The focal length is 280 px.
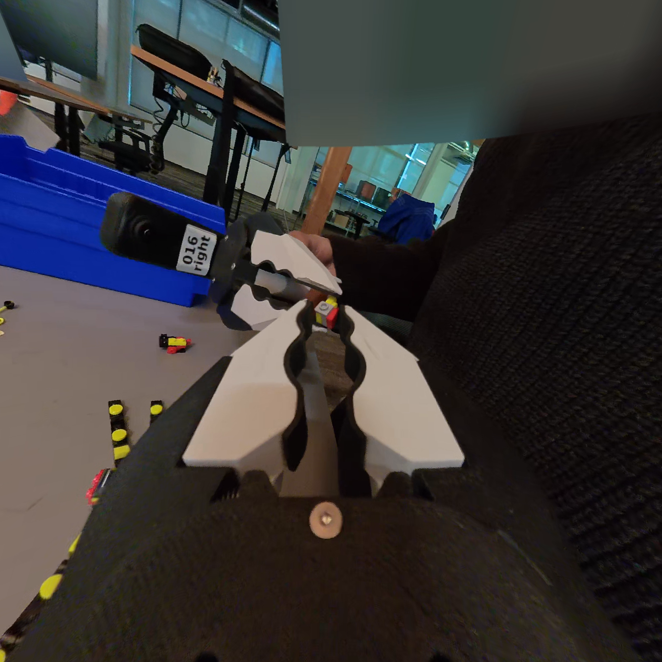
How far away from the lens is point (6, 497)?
0.496 feet

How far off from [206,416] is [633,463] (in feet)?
0.502

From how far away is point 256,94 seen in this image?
1236 millimetres

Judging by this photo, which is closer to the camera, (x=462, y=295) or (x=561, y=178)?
(x=561, y=178)

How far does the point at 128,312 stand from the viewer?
1.046 ft

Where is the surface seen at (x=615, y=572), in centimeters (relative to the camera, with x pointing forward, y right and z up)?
(10.3, 10.6, -9.0)

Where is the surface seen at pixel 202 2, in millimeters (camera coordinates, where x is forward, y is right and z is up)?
(4664, -2157, 5521)

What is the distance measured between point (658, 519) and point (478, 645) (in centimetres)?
11.6

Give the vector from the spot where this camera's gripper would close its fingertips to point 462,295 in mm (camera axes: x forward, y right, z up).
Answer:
(54, 98, 12)

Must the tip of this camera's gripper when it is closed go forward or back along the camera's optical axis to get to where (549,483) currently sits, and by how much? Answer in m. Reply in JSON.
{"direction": "back", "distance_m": 0.024}

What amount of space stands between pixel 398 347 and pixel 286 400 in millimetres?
45

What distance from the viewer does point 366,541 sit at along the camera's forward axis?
47 mm

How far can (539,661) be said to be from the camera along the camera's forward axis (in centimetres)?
3.7

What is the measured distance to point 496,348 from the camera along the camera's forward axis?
0.556ft

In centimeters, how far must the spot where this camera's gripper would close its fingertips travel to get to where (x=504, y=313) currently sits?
10.6

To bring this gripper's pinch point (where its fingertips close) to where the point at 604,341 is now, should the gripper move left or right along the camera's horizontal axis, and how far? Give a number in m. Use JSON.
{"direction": "right", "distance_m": 0.116}

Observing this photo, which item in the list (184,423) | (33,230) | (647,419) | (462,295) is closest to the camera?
(184,423)

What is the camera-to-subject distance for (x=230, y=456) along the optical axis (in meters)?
0.064

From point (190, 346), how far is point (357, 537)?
1.010ft

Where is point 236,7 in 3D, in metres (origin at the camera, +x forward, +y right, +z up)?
(4.312, -1.464, 5.018)

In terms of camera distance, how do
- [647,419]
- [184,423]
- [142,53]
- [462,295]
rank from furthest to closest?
[142,53]
[462,295]
[647,419]
[184,423]

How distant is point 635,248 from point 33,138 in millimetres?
3461

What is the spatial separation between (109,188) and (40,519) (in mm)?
476

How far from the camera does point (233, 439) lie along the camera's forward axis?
6.8 centimetres

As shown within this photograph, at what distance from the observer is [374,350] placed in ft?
0.324

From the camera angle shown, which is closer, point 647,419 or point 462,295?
point 647,419

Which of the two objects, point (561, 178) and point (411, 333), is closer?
point (561, 178)
